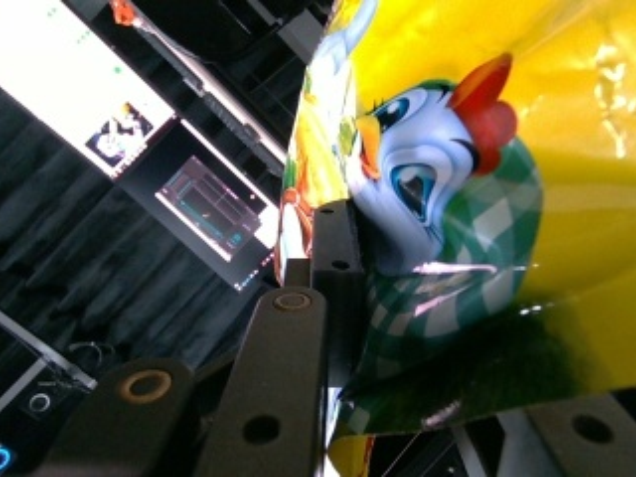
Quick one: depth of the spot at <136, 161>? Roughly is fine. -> Roughly 168 cm.
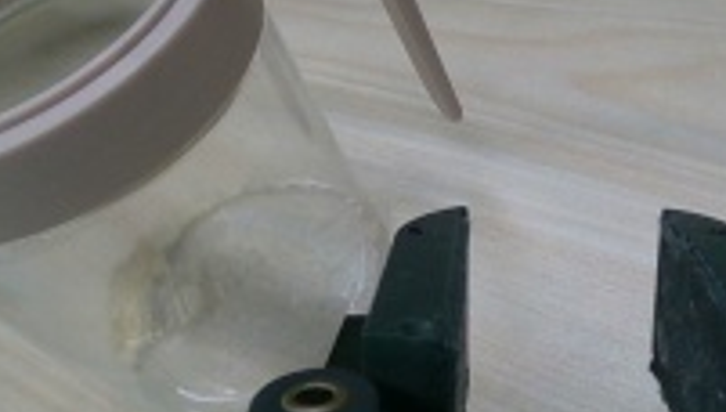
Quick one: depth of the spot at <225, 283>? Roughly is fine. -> Roughly 16 cm.
